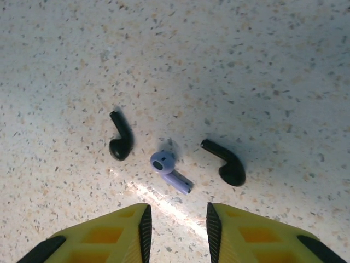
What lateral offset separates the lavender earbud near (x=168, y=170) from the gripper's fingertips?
Around 0.6 centimetres left.
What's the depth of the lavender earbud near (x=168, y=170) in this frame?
It's about 12.6 centimetres away.
